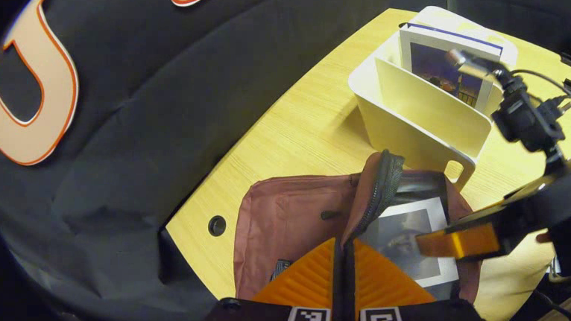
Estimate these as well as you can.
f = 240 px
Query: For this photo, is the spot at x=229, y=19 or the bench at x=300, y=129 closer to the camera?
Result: The spot at x=229, y=19 is nearer.
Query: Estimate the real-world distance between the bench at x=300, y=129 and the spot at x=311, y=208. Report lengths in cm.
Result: My estimate is 23cm.
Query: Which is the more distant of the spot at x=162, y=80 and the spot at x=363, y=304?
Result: The spot at x=162, y=80 is the more distant one.
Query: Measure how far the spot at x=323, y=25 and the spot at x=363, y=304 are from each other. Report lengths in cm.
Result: Best guess: 63cm.
